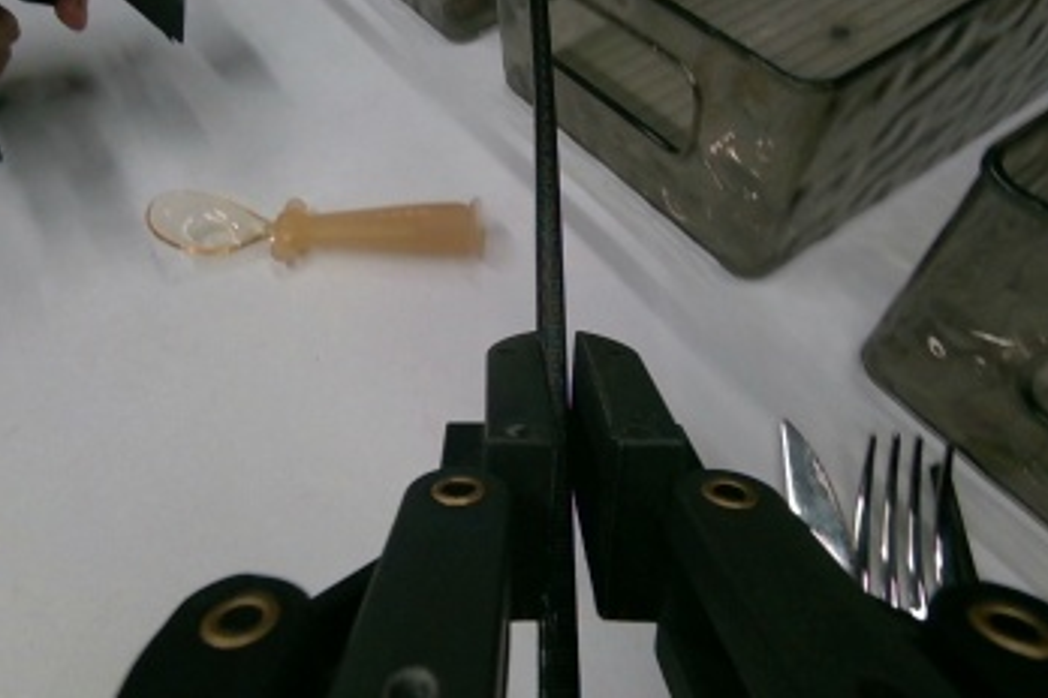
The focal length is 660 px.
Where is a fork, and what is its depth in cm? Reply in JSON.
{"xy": [913, 558], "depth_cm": 16.3}
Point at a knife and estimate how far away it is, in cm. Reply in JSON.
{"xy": [811, 497], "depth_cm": 17.5}
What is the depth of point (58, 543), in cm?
19.7
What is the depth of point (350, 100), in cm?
30.1
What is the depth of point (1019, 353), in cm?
14.5
